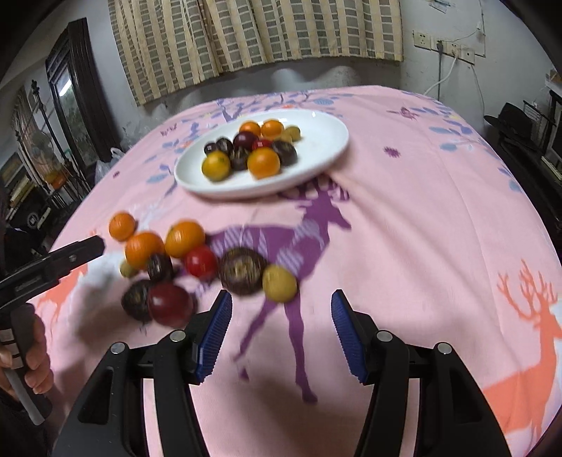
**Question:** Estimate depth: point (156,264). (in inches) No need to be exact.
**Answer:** 7 in.

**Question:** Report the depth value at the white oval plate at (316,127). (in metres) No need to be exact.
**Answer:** 0.32 m.

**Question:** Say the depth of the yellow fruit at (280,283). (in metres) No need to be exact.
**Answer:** 0.15 m.

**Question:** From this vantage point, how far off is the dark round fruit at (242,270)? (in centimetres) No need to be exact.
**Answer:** 16 cm.

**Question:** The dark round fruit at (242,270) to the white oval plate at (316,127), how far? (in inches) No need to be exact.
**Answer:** 11 in.

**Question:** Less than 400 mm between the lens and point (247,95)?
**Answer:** Nope.

